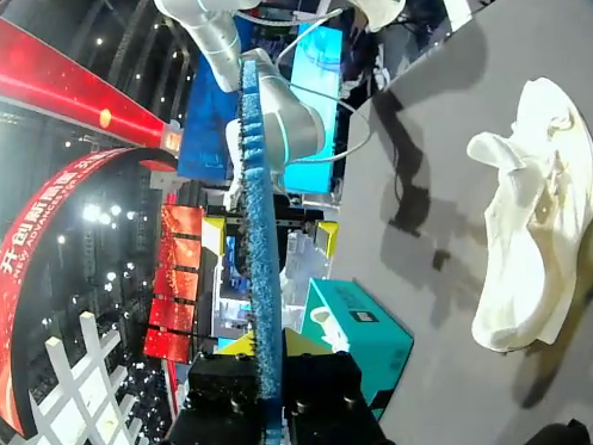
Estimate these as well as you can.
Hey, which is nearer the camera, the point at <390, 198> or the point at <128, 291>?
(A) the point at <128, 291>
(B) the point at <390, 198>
(B) the point at <390, 198>
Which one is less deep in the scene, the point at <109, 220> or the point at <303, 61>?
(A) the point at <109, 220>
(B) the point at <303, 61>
(B) the point at <303, 61>
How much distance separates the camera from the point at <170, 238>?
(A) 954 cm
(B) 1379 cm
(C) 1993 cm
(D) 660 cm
(D) 660 cm
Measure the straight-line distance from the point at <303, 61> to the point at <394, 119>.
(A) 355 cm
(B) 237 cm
(B) 237 cm
